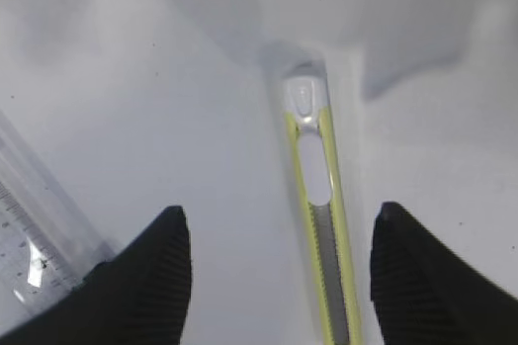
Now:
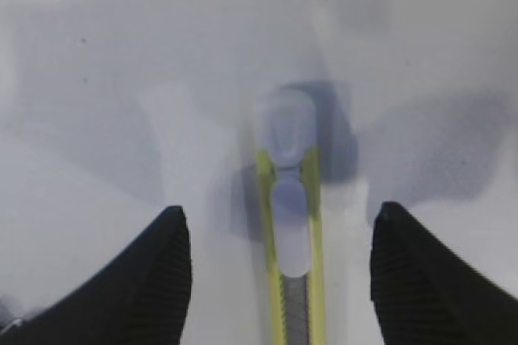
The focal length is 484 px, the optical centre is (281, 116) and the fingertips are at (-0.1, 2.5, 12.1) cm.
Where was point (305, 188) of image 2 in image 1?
[323, 139]
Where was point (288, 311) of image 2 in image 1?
[319, 234]
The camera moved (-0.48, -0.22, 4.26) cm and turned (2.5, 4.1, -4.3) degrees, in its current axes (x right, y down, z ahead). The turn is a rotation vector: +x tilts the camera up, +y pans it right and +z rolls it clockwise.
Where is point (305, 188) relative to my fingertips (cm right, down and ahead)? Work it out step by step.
In image 1: (323, 139)
Lens distortion: small
Without the rotation = (323, 139) rotated by (-2.5, -4.1, 4.3) degrees = (286, 162)
Disparity in y = 162 - 188 = -26 px
Pixels from centre = 162 - 116 = 46 px
Depth = (focal length · move down - pixels from centre · move ahead) / disparity = (484 · (-0.22) - 46 · 4.26) / (-26) = (-106.48 - 195.96) / (-26) = -302.44 / (-26) = 11.6 cm
Right of the camera = (x - centre x) · depth / focal length = (305 - 281) · 11.6 / 484 = 0.6 cm
Down from the camera = (y - centre y) · depth / focal length = (188 - 116) · 11.6 / 484 = 1.7 cm
Offset = (right, down, depth) - fingertips = (0.6, 1.7, 11.6) - (-0.1, 2.5, 12.1) = (0.7, -0.8, -0.5) cm
Would closing now pinch that exact spot? yes
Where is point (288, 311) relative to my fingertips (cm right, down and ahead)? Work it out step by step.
In image 1: (319, 234)
Lens distortion: small
Without the rotation = (319, 234) rotated by (-2.5, -4.1, 4.3) degrees = (275, 258)
Disparity in y = 258 - 311 = -53 px
Pixels from centre = 258 - 116 = 142 px
Depth = (focal length · move down - pixels from centre · move ahead) / disparity = (484 · (-0.22) - 142 · 4.26) / (-53) = (-106.48 - 604.92) / (-53) = -711.4 / (-53) = 13.4 cm
Right of the camera = (x - centre x) · depth / focal length = (288 - 281) · 13.4 / 484 = 0.2 cm
Down from the camera = (y - centre y) · depth / focal length = (311 - 116) · 13.4 / 484 = 5.4 cm
Offset = (right, down, depth) - fingertips = (0.2, 5.4, 13.4) - (-0.1, 2.5, 12.1) = (0.3, 2.9, 1.3) cm
Would closing now pinch that exact spot? no
